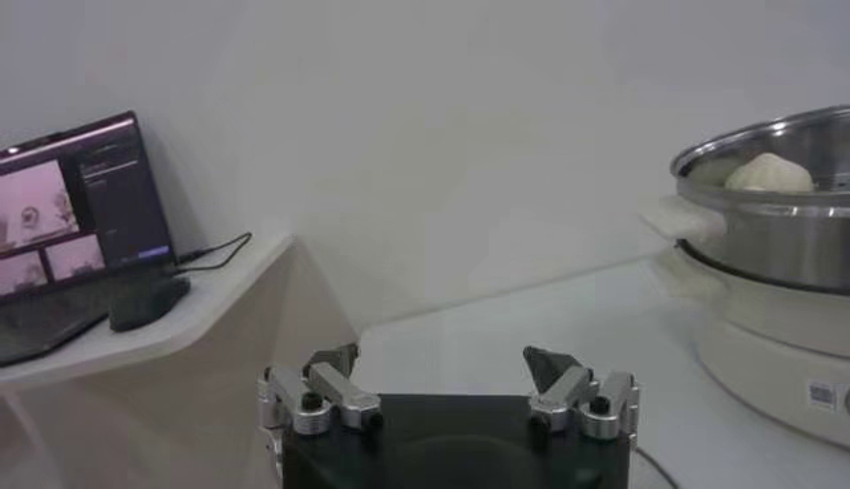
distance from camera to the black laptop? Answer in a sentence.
The camera sees the black laptop at a depth of 70 cm.
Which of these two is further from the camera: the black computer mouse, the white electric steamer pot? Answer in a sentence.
Ranking the black computer mouse and the white electric steamer pot by depth, the farther comes out as the black computer mouse.
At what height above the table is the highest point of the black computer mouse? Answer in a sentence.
Measured up from the table, the highest point of the black computer mouse is at 24 cm.
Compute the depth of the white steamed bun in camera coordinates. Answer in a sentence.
The camera is separated from the white steamed bun by 44 cm.
